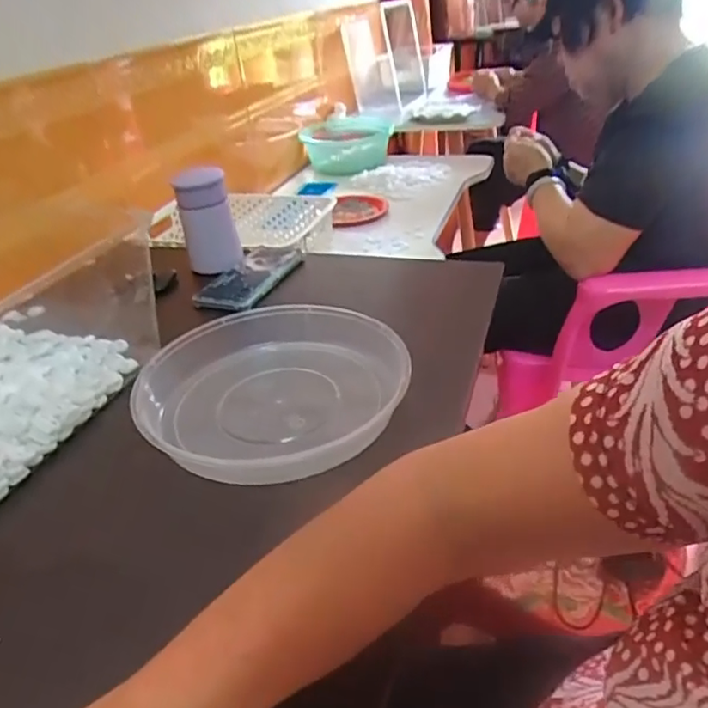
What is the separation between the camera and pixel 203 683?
0.253 meters

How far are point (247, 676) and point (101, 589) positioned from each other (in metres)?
0.167

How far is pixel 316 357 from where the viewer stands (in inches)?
24.00

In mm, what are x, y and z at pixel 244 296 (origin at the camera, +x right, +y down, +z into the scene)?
(-131, -69, 720)

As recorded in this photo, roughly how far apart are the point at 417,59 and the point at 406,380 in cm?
207.8

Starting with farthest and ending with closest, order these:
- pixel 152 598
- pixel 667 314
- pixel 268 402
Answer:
pixel 667 314 → pixel 268 402 → pixel 152 598

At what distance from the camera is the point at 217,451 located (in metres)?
0.491

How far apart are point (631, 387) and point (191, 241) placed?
2.186ft

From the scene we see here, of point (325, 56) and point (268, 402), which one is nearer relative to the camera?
point (268, 402)

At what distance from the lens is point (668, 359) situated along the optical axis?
0.234 m

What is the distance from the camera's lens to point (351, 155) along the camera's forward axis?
158.1 centimetres

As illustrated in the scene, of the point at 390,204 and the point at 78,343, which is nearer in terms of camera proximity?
the point at 78,343

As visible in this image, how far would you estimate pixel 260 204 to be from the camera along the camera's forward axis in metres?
1.079

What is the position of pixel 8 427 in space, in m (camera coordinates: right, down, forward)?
(-0.293, 0.062, 0.510)

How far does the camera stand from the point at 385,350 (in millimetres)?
566

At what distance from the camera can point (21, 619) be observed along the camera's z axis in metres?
0.373

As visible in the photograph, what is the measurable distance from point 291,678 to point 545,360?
928mm

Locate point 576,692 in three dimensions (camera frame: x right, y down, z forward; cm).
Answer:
(14.2, 21.5, 38.3)

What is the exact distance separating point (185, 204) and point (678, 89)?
0.754 m

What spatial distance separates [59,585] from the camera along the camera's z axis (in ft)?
1.255

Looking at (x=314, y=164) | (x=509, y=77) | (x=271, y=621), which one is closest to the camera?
(x=271, y=621)

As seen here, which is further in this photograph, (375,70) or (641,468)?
(375,70)

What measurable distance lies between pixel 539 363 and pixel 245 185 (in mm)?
1086
